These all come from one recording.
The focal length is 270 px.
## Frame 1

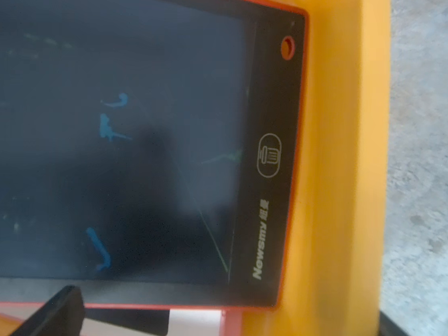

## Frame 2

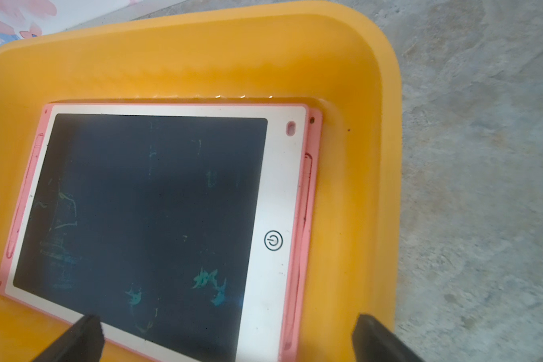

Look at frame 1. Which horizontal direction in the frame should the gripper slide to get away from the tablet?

right

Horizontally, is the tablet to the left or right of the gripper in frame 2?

left

